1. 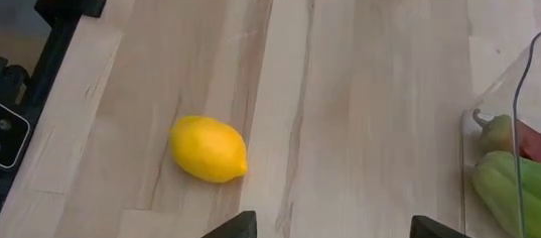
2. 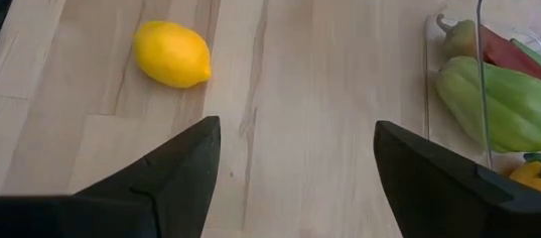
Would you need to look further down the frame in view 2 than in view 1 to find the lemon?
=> no
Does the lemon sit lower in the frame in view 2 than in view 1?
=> no
